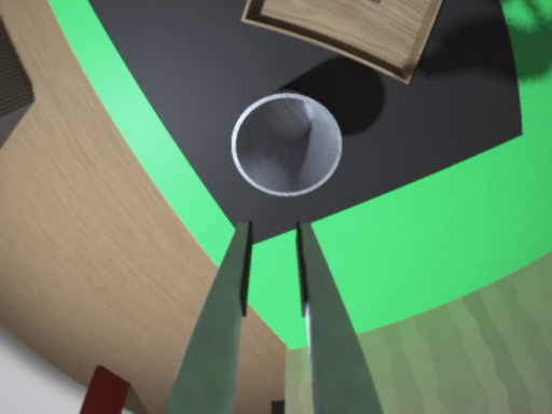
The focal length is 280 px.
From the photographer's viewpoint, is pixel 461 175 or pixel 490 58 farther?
pixel 461 175

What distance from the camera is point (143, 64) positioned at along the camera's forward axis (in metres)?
0.240

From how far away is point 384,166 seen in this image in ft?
0.978

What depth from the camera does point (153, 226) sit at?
116.6cm

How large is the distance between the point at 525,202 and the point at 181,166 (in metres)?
0.502

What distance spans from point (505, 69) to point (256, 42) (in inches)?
11.15

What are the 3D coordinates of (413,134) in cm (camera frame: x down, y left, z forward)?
(-8.0, -15.0, 27.5)

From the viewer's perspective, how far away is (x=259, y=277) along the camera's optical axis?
1.325 feet

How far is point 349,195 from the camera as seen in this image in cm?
32.0

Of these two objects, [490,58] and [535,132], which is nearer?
[490,58]

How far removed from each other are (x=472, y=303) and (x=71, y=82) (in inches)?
54.39

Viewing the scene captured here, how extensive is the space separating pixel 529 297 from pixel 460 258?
0.629 feet

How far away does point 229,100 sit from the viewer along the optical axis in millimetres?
264

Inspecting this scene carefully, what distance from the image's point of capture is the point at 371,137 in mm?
280

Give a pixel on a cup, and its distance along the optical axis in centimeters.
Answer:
(286, 143), 27.7 centimeters

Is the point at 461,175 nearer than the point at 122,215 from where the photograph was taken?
Yes

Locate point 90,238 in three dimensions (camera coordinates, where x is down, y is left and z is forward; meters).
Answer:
(0.165, 0.965, 1.229)

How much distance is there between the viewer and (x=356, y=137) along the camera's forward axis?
28.1 cm
